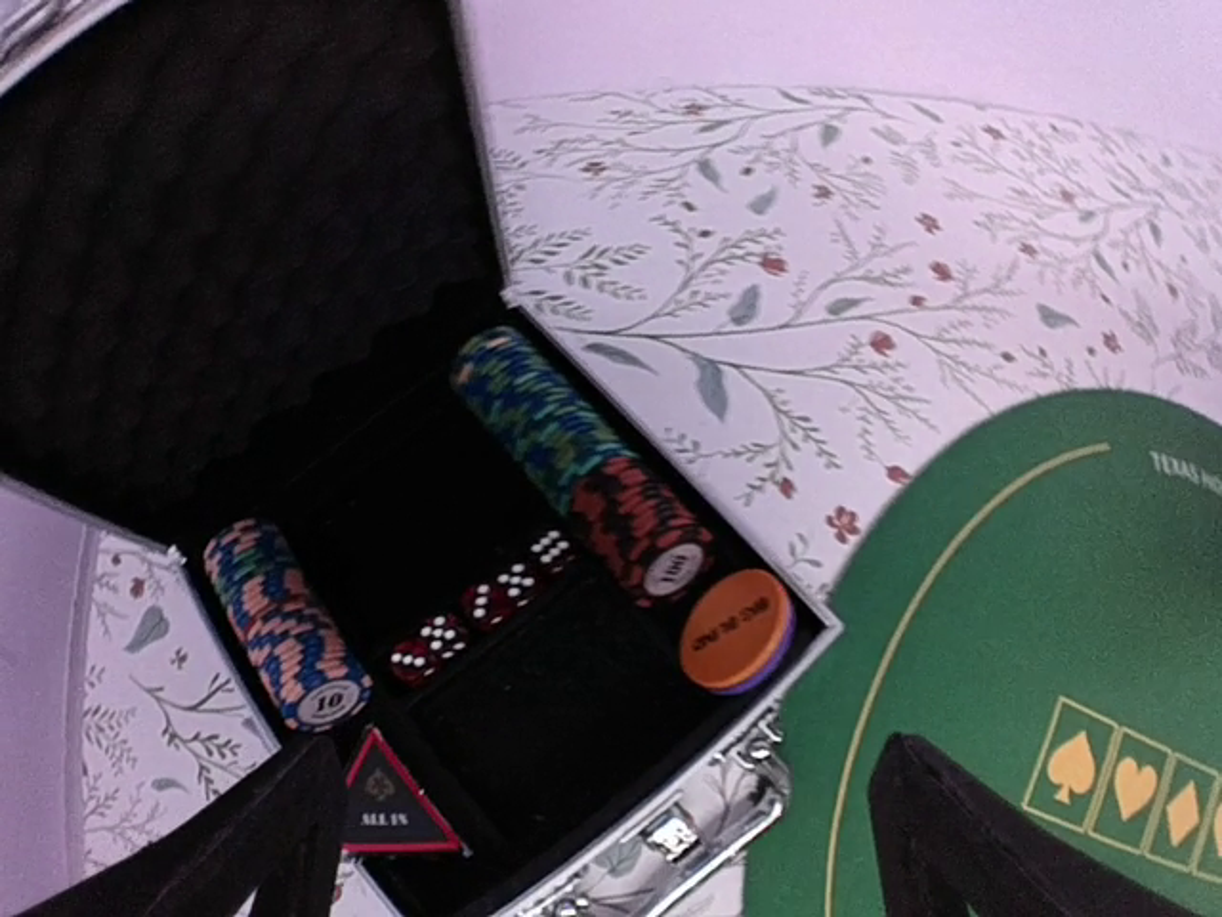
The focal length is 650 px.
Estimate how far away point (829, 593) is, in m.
0.268
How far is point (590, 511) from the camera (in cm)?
24.8
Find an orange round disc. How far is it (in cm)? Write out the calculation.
Position in the image: (736, 631)
Opposite edges: (690, 677), (782, 585)
Size in the image = sqrt((782 - 690)**2 + (677 - 585)**2) = 130 px
Real size ~ 4.8 cm
Distance from the camera = focal length * real size / size in the image = 650 * 4.8 / 130 = 24.0 cm
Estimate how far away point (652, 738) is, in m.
0.227
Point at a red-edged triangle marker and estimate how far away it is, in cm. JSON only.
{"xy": [392, 816], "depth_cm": 21.2}
